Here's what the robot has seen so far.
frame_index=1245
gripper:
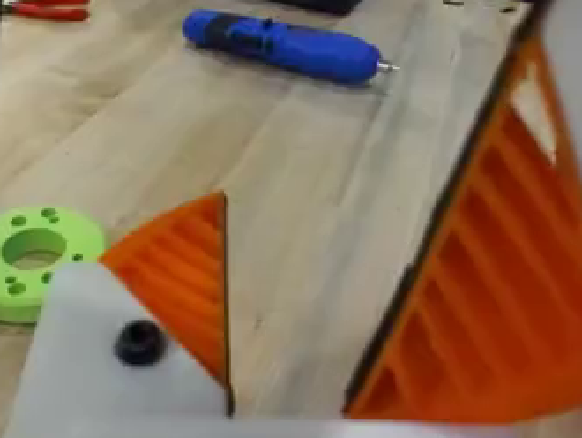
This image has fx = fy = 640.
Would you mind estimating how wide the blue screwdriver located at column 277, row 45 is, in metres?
0.04
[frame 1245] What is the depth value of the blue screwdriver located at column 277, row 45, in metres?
0.63
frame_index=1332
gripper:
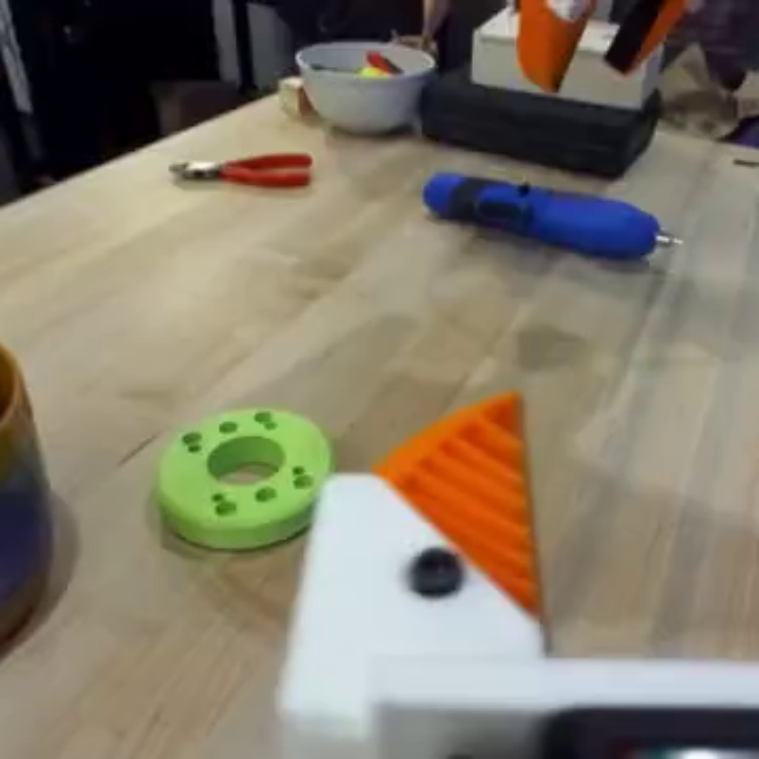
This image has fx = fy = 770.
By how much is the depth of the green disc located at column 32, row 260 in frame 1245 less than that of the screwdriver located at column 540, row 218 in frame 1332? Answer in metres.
0.23
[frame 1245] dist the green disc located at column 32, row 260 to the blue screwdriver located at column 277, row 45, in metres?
0.35
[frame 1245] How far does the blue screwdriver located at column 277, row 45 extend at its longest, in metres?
0.21
